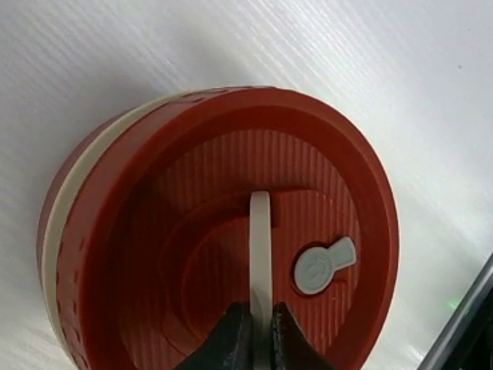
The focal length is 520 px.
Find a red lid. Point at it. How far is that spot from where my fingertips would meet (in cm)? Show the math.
Where the fingertips would meet: at (258, 316), depth ≈ 14.9 cm
Red lid: at (143, 231), depth ≈ 14.1 cm
Ahead = object depth - fingertip depth = 14.1 - 14.9 = -0.8 cm
Right of the fingertips ≈ -3.1 cm
Down from the fingertips ≈ -2.4 cm
Straight-line distance = √(ahead² + right² + down²) = √((-0.8)² + (-3.1)² + (-2.4)²) = 4.0 cm
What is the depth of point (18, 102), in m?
0.181
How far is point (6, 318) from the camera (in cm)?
19.2
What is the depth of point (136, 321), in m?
0.145
